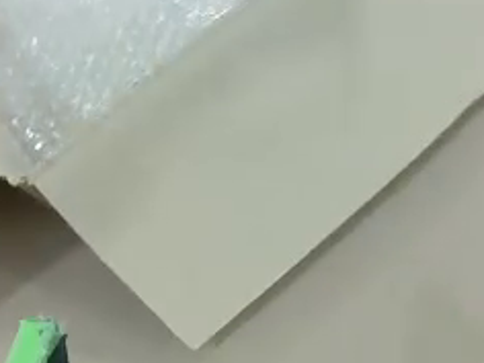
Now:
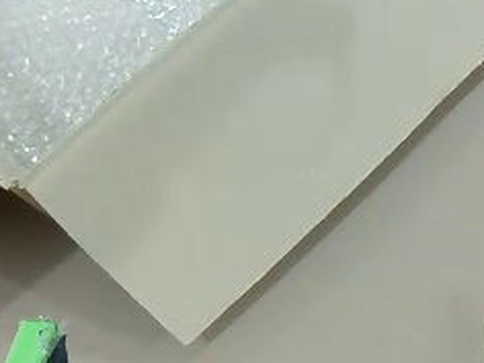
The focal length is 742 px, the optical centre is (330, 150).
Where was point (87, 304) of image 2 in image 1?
[90, 300]
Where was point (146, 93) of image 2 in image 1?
[169, 88]
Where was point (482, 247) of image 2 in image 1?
out of view
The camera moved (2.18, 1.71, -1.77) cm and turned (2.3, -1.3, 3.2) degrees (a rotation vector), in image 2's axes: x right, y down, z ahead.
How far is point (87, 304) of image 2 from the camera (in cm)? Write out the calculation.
Same point in image 1: (90, 300)
Lens distortion: too large to triangulate
Estimated depth ~ 41.2 cm
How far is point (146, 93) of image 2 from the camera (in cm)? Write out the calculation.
Same point in image 1: (169, 88)
Lens distortion: small
Corrected for the turn = (169, 88) rotated by (-2.3, 1.3, -3.2) degrees = (185, 127)
Disparity in x = 185 - 146 = 39 px
Pixels from centre = 185 - 330 = -145 px
Depth = (focal length * move right - pixels from centre * move ahead) / disparity = (742 * 2.18 - (-145) * (-1.77)) / 39 = (1617.56 - 256.65) / 39 = 1360.91 / 39 = 34.9 cm
